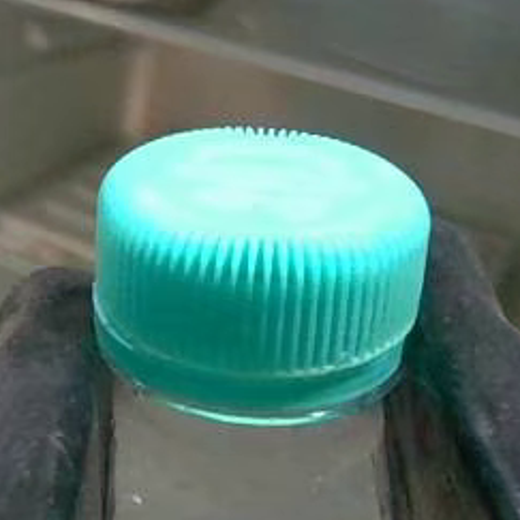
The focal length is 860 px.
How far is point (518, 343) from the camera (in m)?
0.070
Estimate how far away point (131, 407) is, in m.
0.073
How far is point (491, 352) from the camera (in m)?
0.068
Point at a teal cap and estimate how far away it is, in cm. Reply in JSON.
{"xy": [260, 266], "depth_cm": 6.4}
